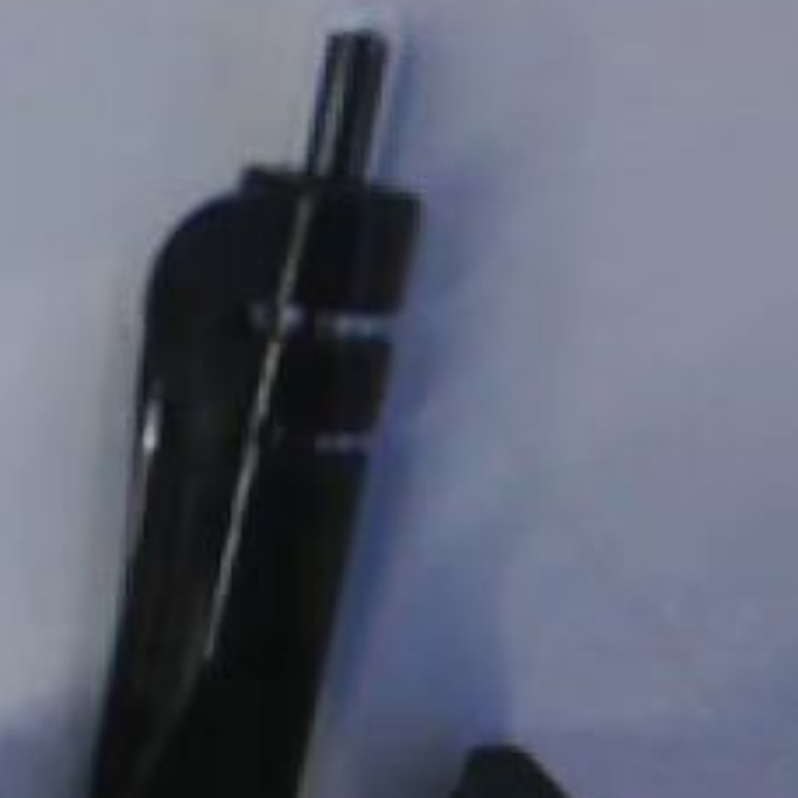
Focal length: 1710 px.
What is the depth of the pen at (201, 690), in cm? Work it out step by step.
Actual span ≈ 1.4 cm
Edge pixels: (109, 672), (312, 713)
Span in pixels = √((312 − 109)² + (713 − 672)²) = 207 px
Depth = focal length × actual span ÷ span in pixels = 1710 × 1.4 ÷ 207 = 11.6 cm
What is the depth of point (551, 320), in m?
0.113
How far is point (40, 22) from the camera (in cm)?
11.3
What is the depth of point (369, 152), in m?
0.106
